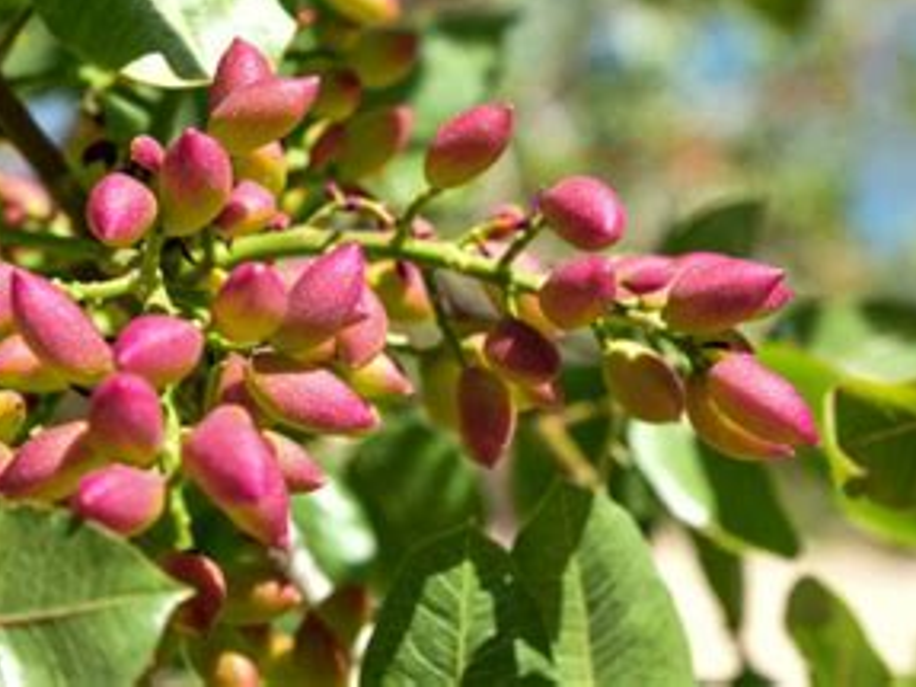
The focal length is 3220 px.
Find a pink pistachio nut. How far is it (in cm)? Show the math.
Position in the image: (237, 474)
Endpoints: (205, 416), (282, 544)
Apparent size = sqrt((282 - 205)^2 + (544 - 416)^2) = 149 px
Real size ≈ 2.1 cm
Depth = focal length * real size / apparent size = 3220 * 2.1 / 149 = 45.4 cm
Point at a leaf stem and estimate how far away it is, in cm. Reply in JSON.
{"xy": [17, 126], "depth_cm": 56.4}
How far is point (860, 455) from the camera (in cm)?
52.2
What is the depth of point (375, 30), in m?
0.606
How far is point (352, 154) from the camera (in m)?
0.573
